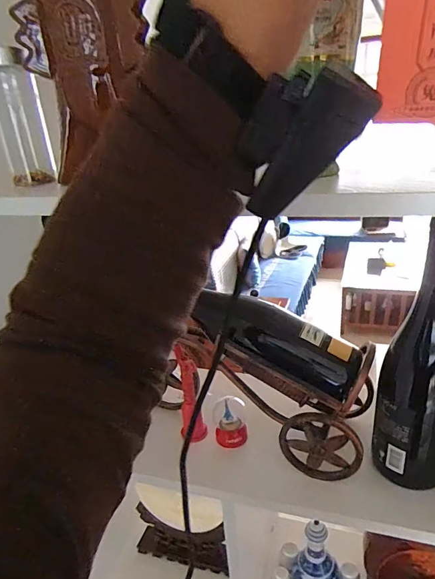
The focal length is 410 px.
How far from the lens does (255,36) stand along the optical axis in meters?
0.169

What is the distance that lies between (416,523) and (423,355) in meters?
0.198

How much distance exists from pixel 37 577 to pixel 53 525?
2.0 cm

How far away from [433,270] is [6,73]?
0.443 meters

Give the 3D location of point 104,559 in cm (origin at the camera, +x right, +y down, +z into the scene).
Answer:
(-19.1, 46.4, 68.1)

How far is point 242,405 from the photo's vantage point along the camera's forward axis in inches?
20.85

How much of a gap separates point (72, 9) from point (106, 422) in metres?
0.335

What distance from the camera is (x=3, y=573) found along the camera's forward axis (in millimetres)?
166

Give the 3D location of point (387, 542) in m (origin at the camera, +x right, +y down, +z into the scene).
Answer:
(0.227, 0.338, 0.514)

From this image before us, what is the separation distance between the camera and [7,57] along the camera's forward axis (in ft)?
1.347

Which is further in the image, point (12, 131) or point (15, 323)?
point (12, 131)

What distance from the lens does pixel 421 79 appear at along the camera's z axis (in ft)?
0.624

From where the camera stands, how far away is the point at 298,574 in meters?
0.604

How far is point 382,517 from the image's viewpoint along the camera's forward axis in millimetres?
445

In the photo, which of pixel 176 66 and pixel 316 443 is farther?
pixel 316 443

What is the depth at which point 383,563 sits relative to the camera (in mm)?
515

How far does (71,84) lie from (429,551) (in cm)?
66.2

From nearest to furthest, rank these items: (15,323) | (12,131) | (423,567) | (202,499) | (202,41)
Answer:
(202,41) < (15,323) < (12,131) < (423,567) < (202,499)

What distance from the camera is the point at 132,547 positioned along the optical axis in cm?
70.6

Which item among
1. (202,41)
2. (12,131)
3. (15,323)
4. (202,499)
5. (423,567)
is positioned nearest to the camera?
(202,41)

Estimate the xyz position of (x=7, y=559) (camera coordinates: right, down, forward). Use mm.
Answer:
(-87, 114, 168)

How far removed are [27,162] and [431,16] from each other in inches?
15.53
